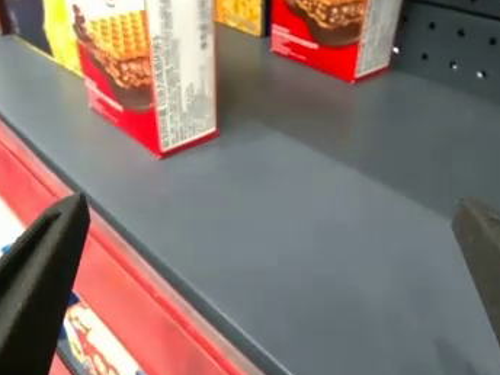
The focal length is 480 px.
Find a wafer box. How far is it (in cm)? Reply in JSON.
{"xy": [337, 0], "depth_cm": 36.9}
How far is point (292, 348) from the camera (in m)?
0.19
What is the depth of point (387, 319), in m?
0.21
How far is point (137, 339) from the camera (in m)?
0.22
